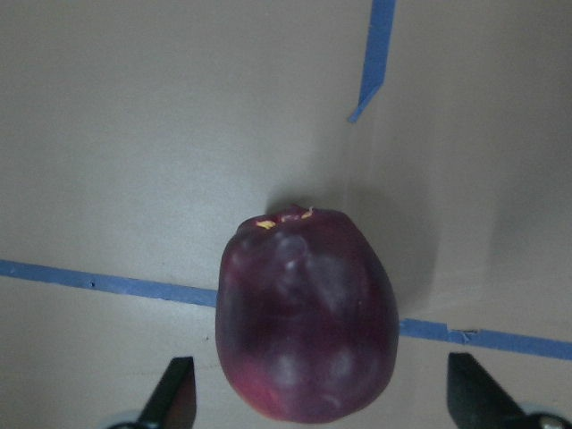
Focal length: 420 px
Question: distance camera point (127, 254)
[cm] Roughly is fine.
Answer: about 22 centimeters

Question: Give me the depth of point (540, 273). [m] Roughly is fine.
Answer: about 0.20 meters

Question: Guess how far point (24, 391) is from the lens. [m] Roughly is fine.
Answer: about 0.26 meters

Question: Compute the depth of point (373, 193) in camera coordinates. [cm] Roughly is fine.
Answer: about 20 centimeters

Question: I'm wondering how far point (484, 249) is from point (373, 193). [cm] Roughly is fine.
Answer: about 6 centimeters

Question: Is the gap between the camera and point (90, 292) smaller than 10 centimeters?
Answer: no

